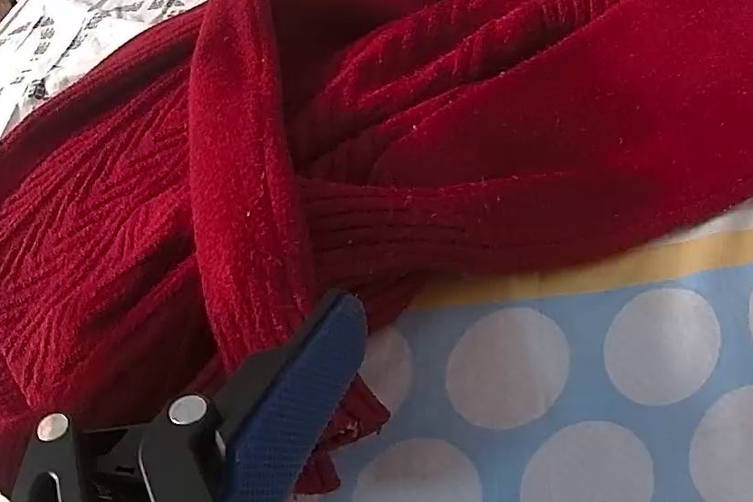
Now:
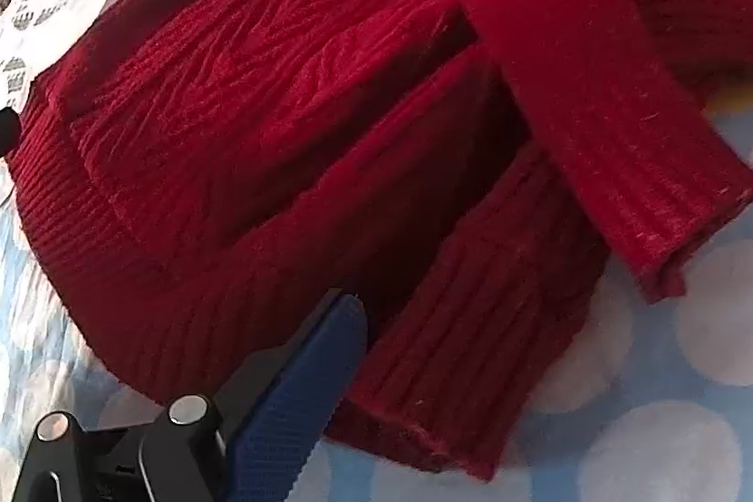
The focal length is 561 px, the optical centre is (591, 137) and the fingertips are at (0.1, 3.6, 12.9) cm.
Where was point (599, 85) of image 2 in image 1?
[250, 313]
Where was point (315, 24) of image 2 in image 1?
[135, 187]
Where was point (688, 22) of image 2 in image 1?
[371, 232]
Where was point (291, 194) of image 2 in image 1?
[90, 352]
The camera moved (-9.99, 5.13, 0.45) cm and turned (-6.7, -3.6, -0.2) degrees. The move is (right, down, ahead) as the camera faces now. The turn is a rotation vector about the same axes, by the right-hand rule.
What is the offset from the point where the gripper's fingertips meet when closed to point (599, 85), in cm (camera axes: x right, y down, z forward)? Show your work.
Match in image 1: (250, 313)
Lens distortion: too large to triangulate
Depth by eye ≈ 15.4 cm
Right of the camera = (x - centre x) × depth / focal length = (599 - 591) × 15.4 / 561 = 0.2 cm
Down from the camera = (y - centre y) × depth / focal length = (85 - 137) × 15.4 / 561 = -1.4 cm
Offset = (right, down, depth) - fingertips = (0.2, -1.4, 15.4) - (0.1, 3.6, 12.9) = (0.1, -5.0, 2.5) cm
Would closing now pinch that exact spot? no
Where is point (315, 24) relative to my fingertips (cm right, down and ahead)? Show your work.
Match in image 1: (135, 187)
Lens distortion: too large to triangulate
Depth by eye ≈ 24.0 cm
Right of the camera ≈ -13.1 cm
Down from the camera ≈ -5.4 cm
Offset = (right, down, depth) - fingertips = (-13.1, -5.4, 24.0) - (0.1, 3.6, 12.9) = (-13.2, -9.0, 11.1) cm
Would closing now pinch that exact spot? no
